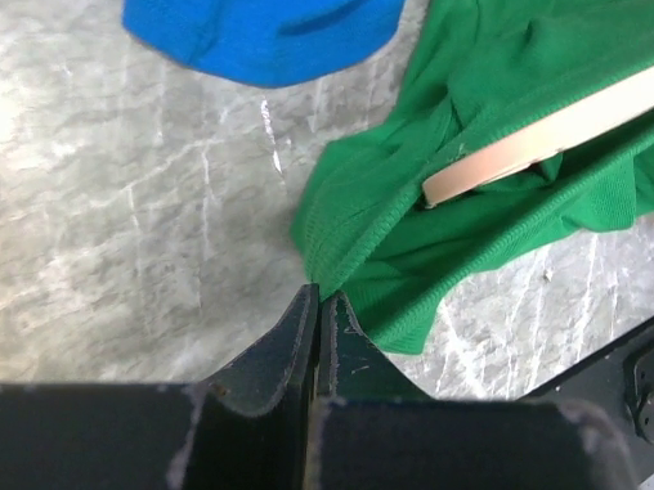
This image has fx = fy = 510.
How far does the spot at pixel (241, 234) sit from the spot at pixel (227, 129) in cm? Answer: 4.8
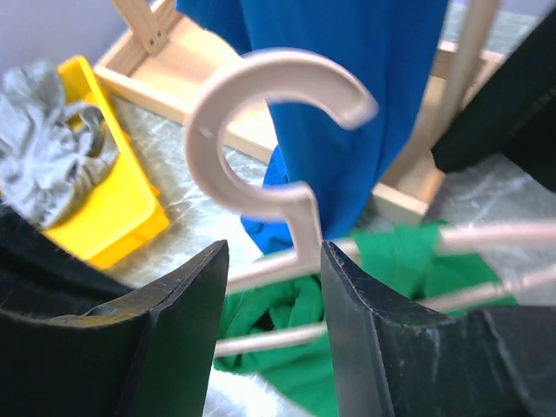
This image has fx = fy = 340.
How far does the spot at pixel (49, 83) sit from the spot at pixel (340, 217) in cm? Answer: 54.1
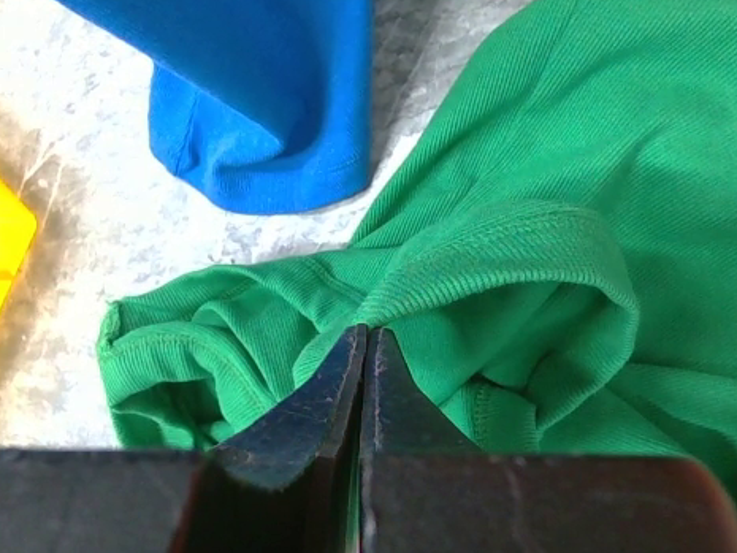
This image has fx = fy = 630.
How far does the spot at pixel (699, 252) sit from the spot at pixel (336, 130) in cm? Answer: 15.3
